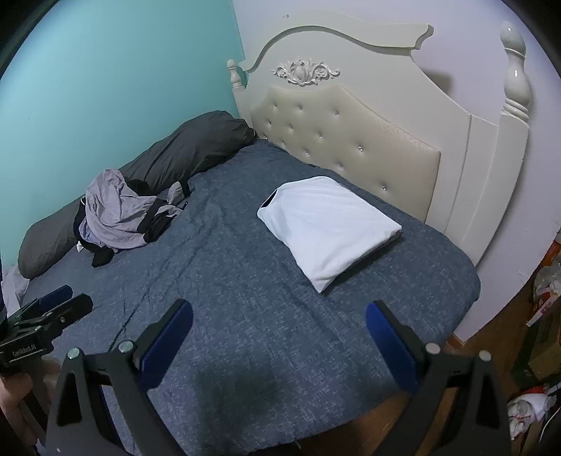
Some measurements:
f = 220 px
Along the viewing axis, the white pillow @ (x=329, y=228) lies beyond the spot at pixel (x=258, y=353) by 10cm.
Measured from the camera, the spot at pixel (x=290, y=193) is 64cm away.
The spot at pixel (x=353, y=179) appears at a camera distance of 72cm.
